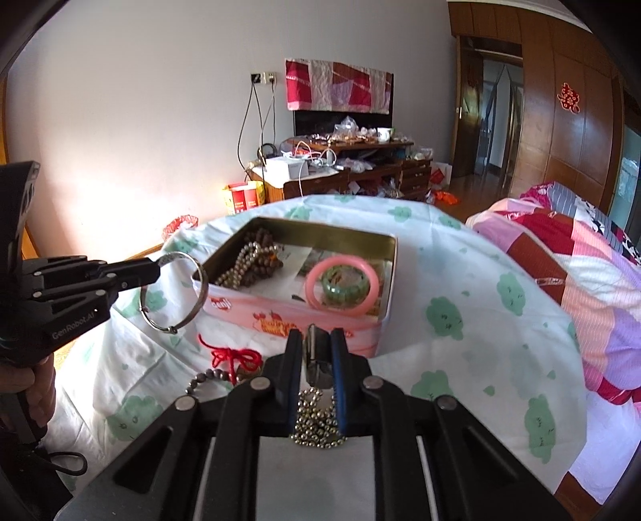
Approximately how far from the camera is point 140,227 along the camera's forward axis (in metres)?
1.28

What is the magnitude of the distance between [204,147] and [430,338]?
1.54 metres

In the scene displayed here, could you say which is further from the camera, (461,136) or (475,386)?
(461,136)

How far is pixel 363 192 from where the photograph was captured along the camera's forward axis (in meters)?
1.63

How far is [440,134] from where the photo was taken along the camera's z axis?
2235 millimetres

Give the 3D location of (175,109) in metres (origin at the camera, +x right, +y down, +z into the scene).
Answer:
(-0.796, -0.946, 1.019)

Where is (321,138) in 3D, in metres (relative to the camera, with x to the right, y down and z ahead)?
(0.057, -0.858, 1.405)

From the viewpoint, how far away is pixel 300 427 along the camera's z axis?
152mm

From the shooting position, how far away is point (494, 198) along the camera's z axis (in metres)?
2.38

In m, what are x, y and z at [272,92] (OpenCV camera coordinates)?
(-0.259, -1.160, 1.254)

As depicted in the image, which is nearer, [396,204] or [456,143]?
[396,204]

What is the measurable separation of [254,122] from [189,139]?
42.5 cm

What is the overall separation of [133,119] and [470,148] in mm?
3874

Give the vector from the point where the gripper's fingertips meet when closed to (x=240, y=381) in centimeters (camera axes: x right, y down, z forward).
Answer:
(-5.9, 5.0, 4.9)

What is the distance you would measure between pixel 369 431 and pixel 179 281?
0.29 m

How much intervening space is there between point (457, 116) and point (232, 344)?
3.35 metres

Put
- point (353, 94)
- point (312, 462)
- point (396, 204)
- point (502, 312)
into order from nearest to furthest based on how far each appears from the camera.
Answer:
point (312, 462) → point (502, 312) → point (396, 204) → point (353, 94)

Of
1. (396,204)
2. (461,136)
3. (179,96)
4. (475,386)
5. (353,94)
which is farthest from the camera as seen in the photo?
(461,136)

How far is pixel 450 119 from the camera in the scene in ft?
7.20

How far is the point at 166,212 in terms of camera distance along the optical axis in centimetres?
133.7

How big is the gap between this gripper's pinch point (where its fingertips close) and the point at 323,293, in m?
0.15

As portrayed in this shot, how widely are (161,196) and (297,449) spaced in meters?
1.58

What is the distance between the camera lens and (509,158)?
9.528 feet

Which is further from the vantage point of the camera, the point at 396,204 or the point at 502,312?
the point at 396,204

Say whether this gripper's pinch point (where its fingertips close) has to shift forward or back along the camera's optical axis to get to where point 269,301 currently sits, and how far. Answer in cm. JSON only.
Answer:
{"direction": "forward", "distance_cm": 7.5}

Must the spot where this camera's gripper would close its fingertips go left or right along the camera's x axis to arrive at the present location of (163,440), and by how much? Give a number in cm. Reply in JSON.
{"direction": "left", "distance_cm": 4.2}

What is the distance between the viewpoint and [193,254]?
32.7 centimetres
